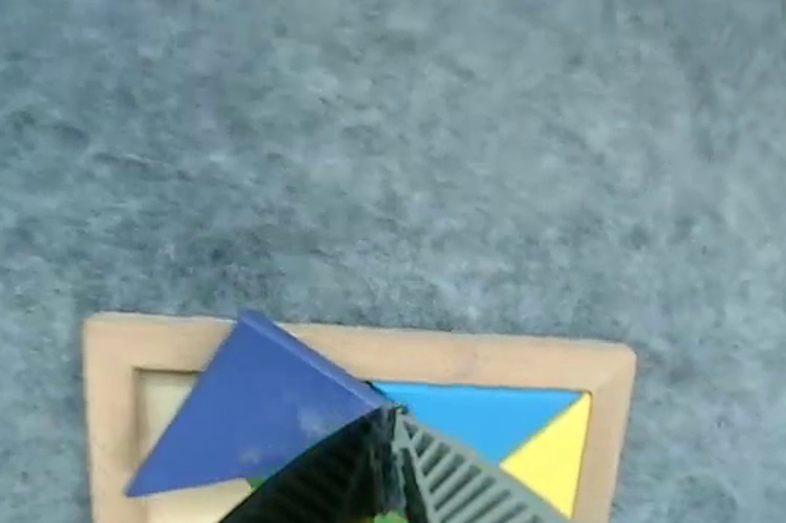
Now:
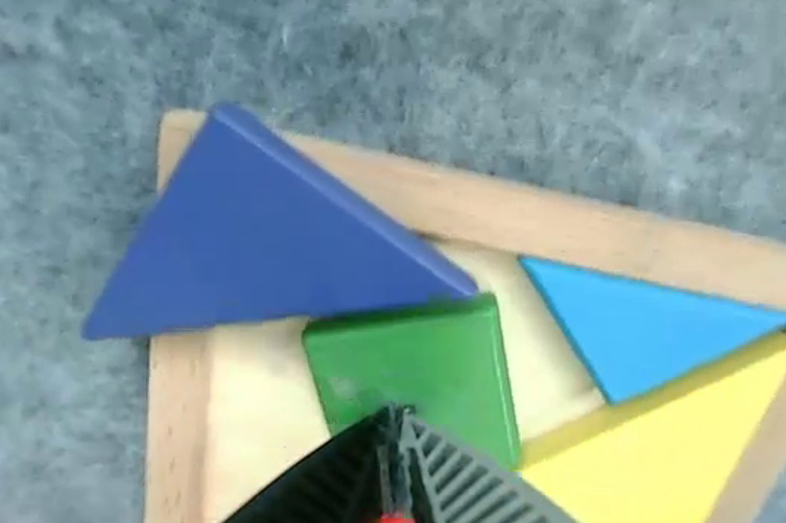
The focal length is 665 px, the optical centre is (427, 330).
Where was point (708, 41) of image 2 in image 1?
[467, 214]
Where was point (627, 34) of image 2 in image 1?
[407, 214]
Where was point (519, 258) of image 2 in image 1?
[367, 381]
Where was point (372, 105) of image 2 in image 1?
[241, 288]
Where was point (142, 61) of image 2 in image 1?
[63, 283]
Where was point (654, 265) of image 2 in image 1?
[466, 370]
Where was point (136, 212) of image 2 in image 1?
[66, 395]
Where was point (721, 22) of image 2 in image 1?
[472, 201]
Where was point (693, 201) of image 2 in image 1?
[488, 321]
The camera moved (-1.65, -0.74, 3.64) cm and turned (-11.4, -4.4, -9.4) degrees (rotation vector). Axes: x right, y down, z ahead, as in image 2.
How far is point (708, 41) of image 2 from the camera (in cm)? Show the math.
Same point in image 1: (467, 214)
Lens distortion: small
Without the rotation = (467, 214) rotated by (11.4, 4.4, 9.4) degrees = (553, 83)
Disparity in x = 553 − 708 = -155 px
Pixels from centre = 553 − 427 = 126 px
Depth = (focal length × move right − pixels from centre × move ahead) ÷ disparity = (665 × (-1.65) − 126 × 3.64) ÷ (-155) = (-1097.25 − 458.64) ÷ (-155) = -1555.89 ÷ (-155) = 10.0 cm
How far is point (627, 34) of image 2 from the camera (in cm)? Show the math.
Same point in image 1: (407, 214)
Lens distortion: small
Without the rotation = (407, 214) rotated by (11.4, 4.4, 9.4) degrees = (490, 73)
Disparity in x = 490 − 627 = -137 px
Pixels from centre = 490 − 427 = 63 px
Depth = (focal length × move right − pixels from centre × move ahead) ÷ disparity = (665 × (-1.65) − 63 × 3.64) ÷ (-137) = (-1097.25 − 229.32) ÷ (-137) = -1326.57 ÷ (-137) = 9.7 cm
